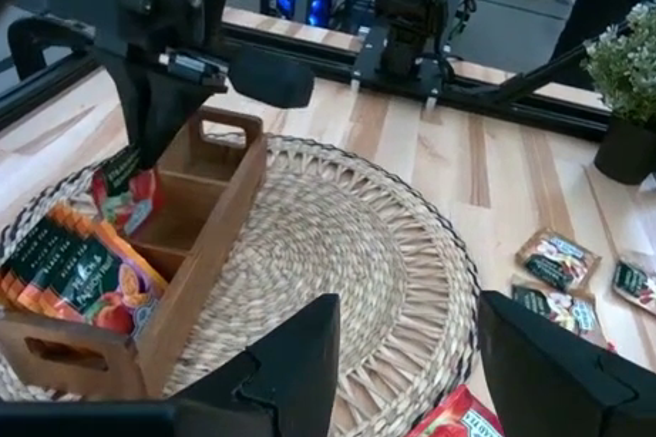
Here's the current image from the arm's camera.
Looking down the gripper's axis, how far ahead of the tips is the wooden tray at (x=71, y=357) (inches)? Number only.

4.6

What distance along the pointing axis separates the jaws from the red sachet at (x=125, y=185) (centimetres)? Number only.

20.7

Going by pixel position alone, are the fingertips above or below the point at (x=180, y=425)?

Above

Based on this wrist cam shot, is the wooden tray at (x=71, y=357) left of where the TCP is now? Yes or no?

Yes

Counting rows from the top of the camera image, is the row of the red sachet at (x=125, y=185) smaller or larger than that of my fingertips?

Smaller

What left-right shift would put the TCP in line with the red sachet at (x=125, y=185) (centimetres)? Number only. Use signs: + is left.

17.7

